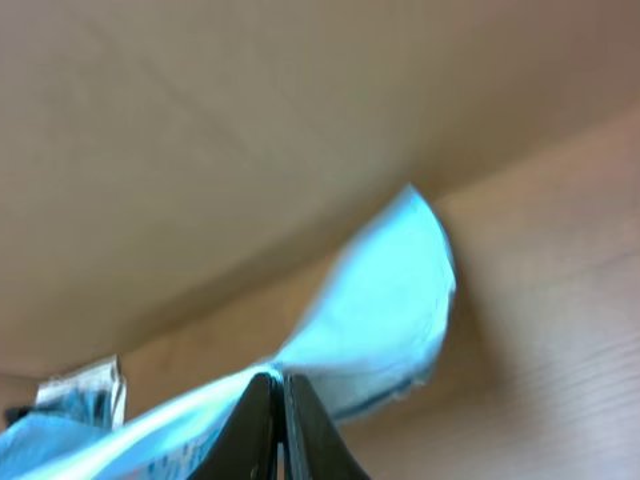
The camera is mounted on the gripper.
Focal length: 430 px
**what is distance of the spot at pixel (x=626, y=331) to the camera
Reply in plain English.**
The distance from the camera to the spot at pixel (x=626, y=331) is 46.4 centimeters.

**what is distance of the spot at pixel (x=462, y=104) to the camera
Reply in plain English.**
The distance from the camera to the spot at pixel (x=462, y=104) is 50.2 centimeters.

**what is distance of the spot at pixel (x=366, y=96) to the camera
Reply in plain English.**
The distance from the camera to the spot at pixel (x=366, y=96) is 46.3 centimeters.

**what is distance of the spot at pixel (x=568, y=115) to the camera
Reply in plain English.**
The distance from the camera to the spot at pixel (x=568, y=115) is 55.2 centimeters.

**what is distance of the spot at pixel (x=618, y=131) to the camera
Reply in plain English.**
The distance from the camera to the spot at pixel (x=618, y=131) is 54.2 centimeters.

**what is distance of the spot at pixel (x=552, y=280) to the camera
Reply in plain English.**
The distance from the camera to the spot at pixel (x=552, y=280) is 51.6 centimeters.

